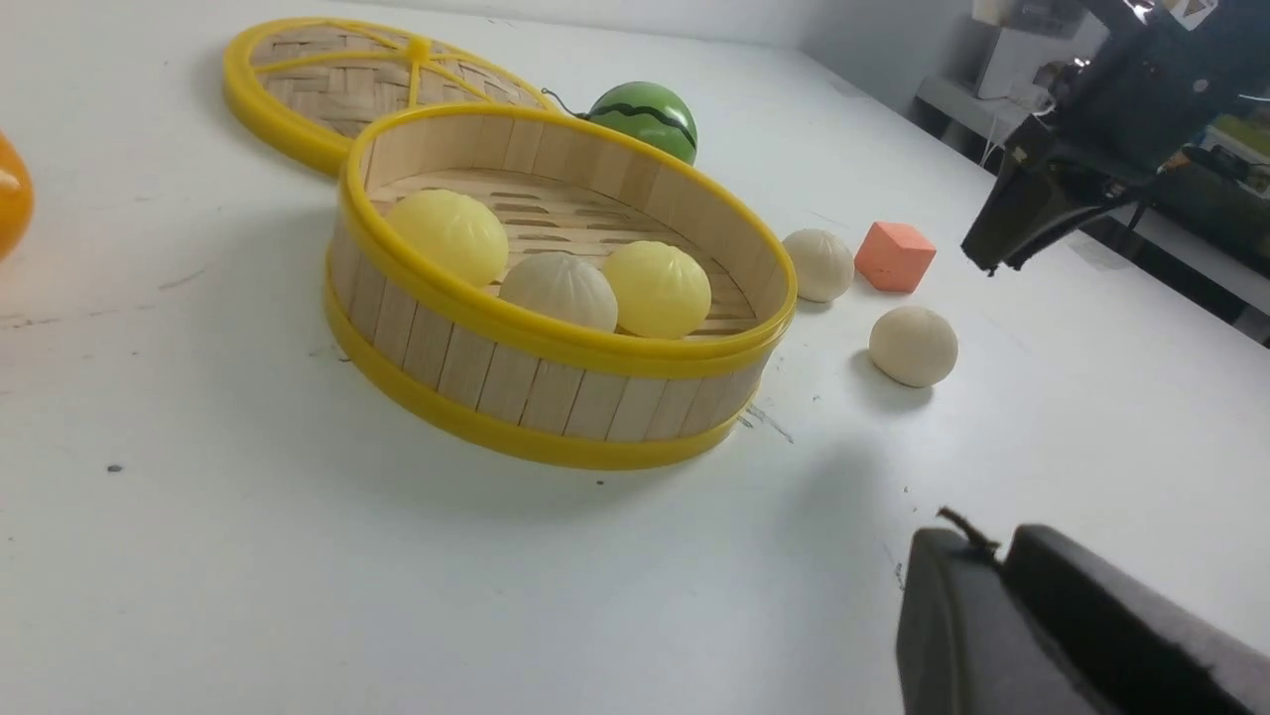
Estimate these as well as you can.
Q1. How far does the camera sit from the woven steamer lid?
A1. Approximately 530 mm.

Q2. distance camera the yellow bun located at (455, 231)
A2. Maybe 386 mm.

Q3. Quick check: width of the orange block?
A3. It's about 47 mm across.

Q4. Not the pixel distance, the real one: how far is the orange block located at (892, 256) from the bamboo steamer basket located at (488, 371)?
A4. Straight line: 356 mm.

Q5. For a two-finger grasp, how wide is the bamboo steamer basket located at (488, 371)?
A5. Probably around 194 mm.

